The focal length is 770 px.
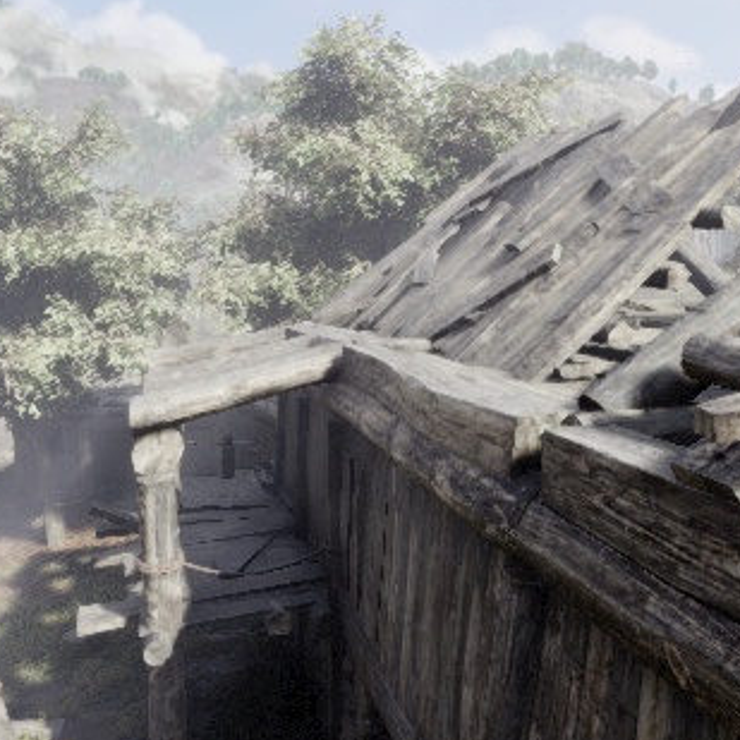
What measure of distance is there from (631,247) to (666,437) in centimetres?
354

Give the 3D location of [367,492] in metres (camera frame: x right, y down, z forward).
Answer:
(-0.02, 1.28, 7.80)

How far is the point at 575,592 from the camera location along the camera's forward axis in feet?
11.7

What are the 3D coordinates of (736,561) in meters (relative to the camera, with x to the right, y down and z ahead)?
(1.29, 0.68, 2.60)

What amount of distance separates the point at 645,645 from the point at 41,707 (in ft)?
36.4

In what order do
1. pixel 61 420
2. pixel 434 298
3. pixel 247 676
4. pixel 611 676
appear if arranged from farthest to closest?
pixel 61 420, pixel 247 676, pixel 434 298, pixel 611 676

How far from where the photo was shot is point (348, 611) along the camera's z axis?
836 centimetres

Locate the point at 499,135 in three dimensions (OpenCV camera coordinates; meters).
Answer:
(2.93, -5.17, 17.83)

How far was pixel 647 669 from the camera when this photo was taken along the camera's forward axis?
310cm

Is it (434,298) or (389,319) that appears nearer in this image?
(434,298)

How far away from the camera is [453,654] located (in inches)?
209

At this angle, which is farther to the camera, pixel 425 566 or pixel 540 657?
pixel 425 566

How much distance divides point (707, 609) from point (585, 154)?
8.96 meters

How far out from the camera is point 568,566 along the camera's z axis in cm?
361

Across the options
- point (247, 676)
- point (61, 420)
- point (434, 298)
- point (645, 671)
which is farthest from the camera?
point (61, 420)

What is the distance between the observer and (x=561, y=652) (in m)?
3.86

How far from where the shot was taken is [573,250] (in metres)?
8.11

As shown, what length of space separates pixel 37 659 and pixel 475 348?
35.8 feet

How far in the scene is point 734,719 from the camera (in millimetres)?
2502

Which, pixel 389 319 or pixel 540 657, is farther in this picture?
pixel 389 319

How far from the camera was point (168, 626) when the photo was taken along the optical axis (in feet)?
28.2

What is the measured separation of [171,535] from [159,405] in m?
1.48

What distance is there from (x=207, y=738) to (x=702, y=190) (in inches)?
365
